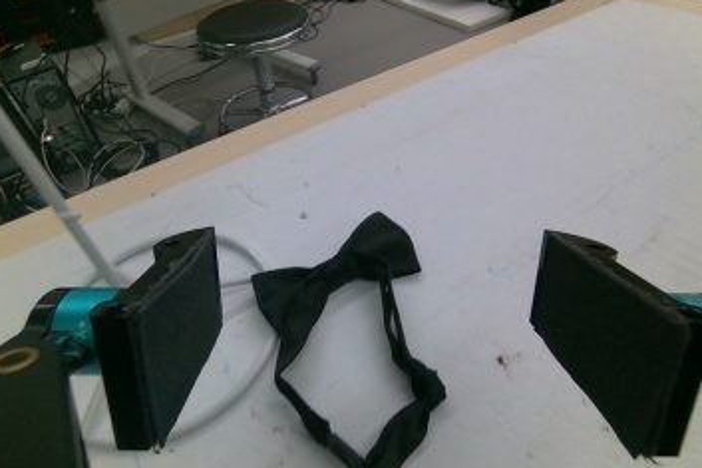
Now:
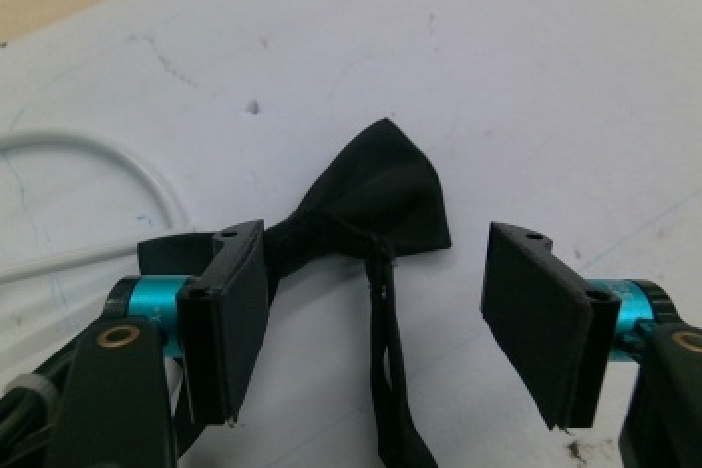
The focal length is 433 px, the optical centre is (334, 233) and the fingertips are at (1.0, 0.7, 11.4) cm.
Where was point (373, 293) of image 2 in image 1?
[381, 295]
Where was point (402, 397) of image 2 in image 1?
[403, 343]
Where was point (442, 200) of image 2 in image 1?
[413, 247]
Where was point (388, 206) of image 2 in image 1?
[384, 248]
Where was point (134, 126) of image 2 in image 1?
[236, 229]
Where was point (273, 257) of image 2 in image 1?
[329, 278]
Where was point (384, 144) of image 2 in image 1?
[379, 222]
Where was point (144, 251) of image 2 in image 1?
[257, 281]
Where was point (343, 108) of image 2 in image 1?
[353, 212]
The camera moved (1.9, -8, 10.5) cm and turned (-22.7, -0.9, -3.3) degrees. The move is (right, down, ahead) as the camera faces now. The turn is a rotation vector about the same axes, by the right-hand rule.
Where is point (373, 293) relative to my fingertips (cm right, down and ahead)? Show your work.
Same point in image 1: (381, 295)
Lens distortion: small
Without the rotation = (381, 295) rotated by (22.7, 0.9, 3.3) degrees = (390, 124)
Shift in y = 124 - 293 = -169 px
Pixels from centre = 124 - 233 = -109 px
Depth = (focal length * move down - pixels from centre * move ahead) / shift = (433 * (-8) - (-109) * 10.5) / (-169) = (-3464 - (-1144.5)) / (-169) = -2319.5 / (-169) = 13.7 cm
Right of the camera = (x - centre x) * depth / focal length = (373 - 334) * 13.7 / 433 = 1.2 cm
Down from the camera = (y - centre y) * depth / focal length = (293 - 233) * 13.7 / 433 = 1.9 cm
From the fingertips = (right, down, depth) - fingertips = (1.2, 1.9, 13.7) - (1.0, 0.7, 11.4) = (0.2, 1.2, 2.3) cm
Between the fingers? no
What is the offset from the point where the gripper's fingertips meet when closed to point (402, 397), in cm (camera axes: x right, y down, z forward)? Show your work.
Same point in image 1: (403, 343)
Lens distortion: small
Without the rotation = (403, 343) rotated by (22.7, 0.9, 3.3) degrees = (407, 173)
Shift in y = 173 - 397 = -224 px
Pixels from centre = 173 - 233 = -60 px
Depth = (focal length * move down - pixels from centre * move ahead) / shift = (433 * (-8) - (-60) * 10.5) / (-224) = (-3464 - (-630)) / (-224) = -2834 / (-224) = 12.7 cm
Right of the camera = (x - centre x) * depth / focal length = (402 - 334) * 12.7 / 433 = 2.0 cm
Down from the camera = (y - centre y) * depth / focal length = (397 - 233) * 12.7 / 433 = 4.8 cm
From the fingertips = (right, down, depth) - fingertips = (2.0, 4.8, 12.7) - (1.0, 0.7, 11.4) = (1.0, 4.1, 1.3) cm
Between the fingers? no
